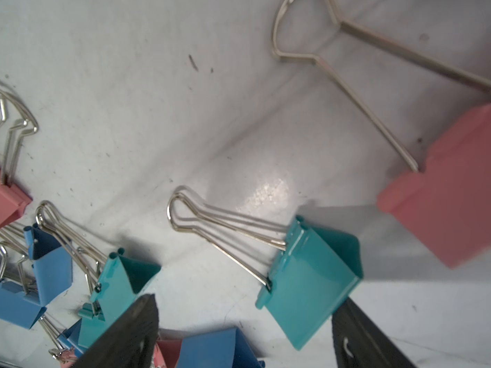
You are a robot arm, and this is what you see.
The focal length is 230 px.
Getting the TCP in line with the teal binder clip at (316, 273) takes 1 inch to the right and 1 inch up.
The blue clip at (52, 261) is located 5 inches from the end effector's fingertips.
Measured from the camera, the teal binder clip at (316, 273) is 3 inches away.
